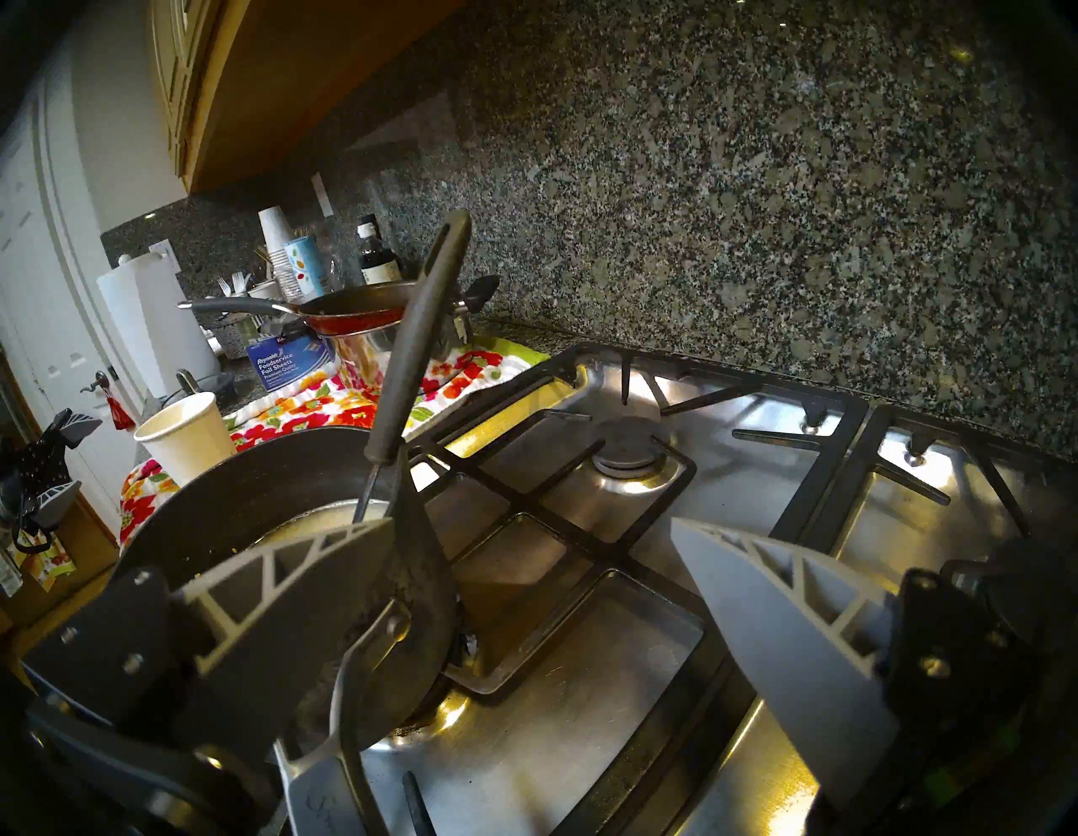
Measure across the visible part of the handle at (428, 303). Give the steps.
Physical size ~ 12.3 cm
Endpoints: (372, 463), (461, 210)
Size in the image = sqrt((461 - 372)**2 + (463 - 210)**2) = 268 px
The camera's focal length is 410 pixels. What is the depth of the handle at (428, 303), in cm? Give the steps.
Distance from the camera = focal length * physical size / size in the image = 410 * 12.3 / 268 = 18.8 cm
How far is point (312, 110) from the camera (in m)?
0.744
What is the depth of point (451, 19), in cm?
45.6
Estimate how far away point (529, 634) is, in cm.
21.0
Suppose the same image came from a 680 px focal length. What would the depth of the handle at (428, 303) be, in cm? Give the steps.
Distance from the camera = focal length * physical size / size in the image = 680 * 12.3 / 268 = 31.2 cm
